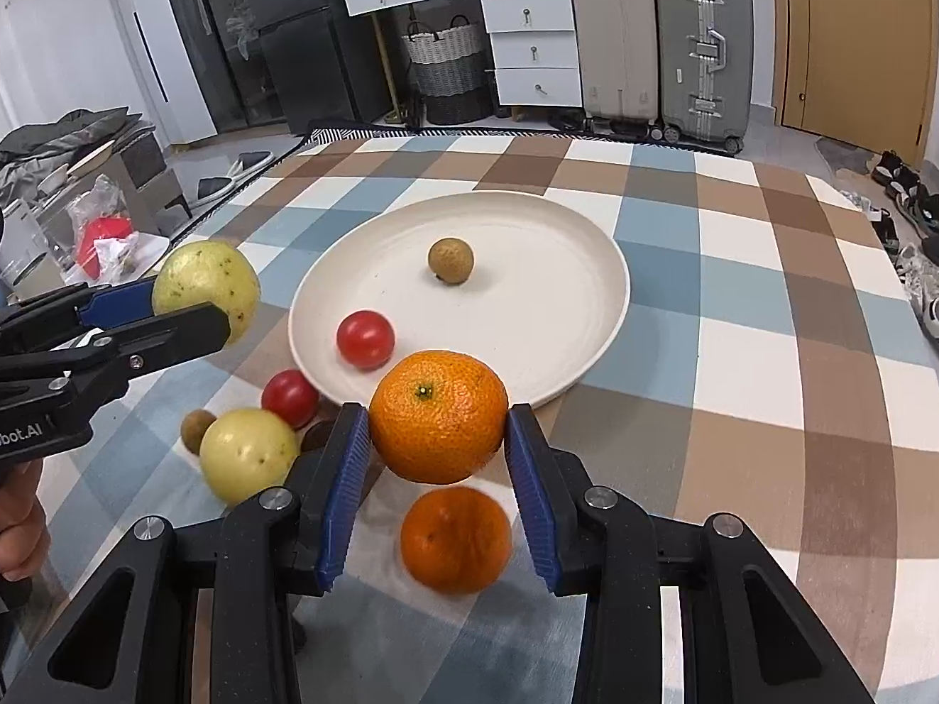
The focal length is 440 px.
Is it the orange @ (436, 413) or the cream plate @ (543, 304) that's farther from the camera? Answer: cream plate
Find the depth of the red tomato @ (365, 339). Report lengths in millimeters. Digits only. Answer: 242
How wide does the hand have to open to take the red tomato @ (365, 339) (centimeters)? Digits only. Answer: 3.4
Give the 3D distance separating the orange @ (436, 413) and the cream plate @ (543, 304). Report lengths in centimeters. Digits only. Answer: 16.9
